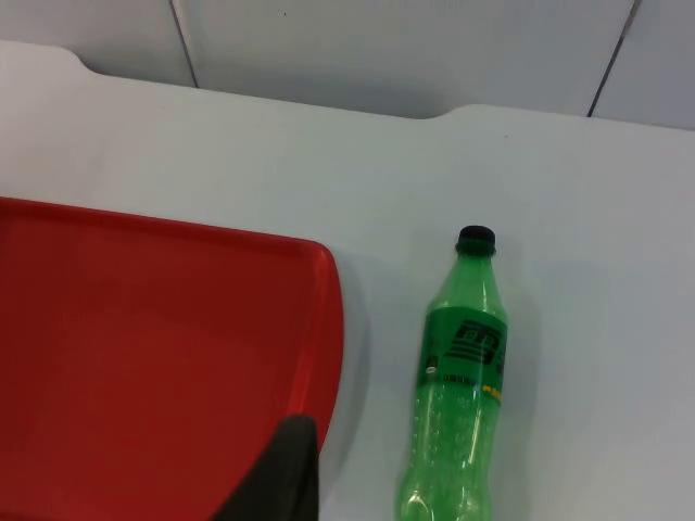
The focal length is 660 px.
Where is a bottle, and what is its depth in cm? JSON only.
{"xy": [464, 339], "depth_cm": 46.3}
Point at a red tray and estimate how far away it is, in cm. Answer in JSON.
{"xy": [160, 341], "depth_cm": 53.0}
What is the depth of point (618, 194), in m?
0.589
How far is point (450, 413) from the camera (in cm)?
44.3
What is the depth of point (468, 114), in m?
0.638
